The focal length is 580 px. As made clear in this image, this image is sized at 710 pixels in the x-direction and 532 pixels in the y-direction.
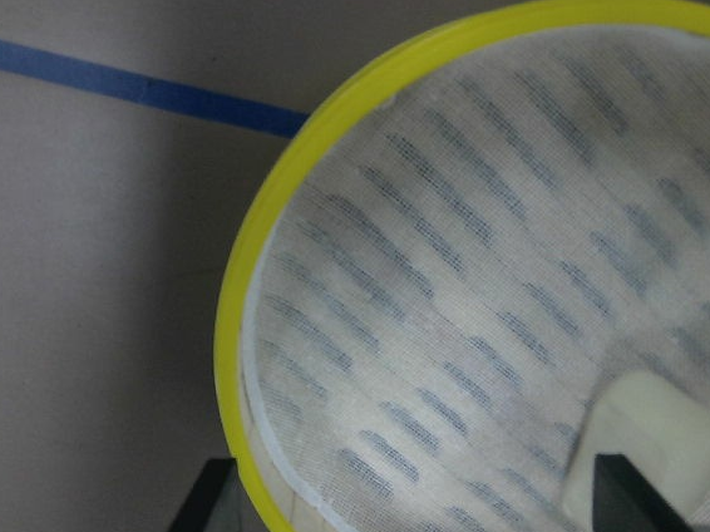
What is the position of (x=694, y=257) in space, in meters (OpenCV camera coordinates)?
(0.122, -0.003, 0.205)

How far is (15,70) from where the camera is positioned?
200mm

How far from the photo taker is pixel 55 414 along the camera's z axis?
244 mm

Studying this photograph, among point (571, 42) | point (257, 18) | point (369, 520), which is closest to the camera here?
point (571, 42)

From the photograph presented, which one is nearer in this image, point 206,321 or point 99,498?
point 206,321

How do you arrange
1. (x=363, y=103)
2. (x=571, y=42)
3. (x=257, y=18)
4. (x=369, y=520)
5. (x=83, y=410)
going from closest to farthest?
(x=363, y=103) < (x=571, y=42) < (x=257, y=18) < (x=369, y=520) < (x=83, y=410)

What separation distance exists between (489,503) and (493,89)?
16.1cm

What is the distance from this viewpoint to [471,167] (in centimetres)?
19.2

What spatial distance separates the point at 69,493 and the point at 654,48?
0.284 metres

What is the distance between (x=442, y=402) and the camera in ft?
0.723

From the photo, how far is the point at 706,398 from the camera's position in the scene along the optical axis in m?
0.223

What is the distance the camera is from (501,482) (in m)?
0.233

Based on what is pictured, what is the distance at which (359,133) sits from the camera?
181 mm

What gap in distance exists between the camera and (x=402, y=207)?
196 mm

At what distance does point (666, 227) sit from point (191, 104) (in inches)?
6.83

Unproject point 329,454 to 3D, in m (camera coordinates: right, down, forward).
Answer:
(-0.009, 0.069, 0.214)

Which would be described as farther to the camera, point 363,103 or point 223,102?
point 223,102

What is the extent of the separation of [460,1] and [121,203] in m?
0.141

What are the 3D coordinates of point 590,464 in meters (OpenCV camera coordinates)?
(0.094, 0.079, 0.230)

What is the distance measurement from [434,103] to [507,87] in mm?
23

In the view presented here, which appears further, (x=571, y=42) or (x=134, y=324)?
(x=134, y=324)

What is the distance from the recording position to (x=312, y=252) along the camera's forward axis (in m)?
0.193

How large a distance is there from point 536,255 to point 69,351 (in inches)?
7.28
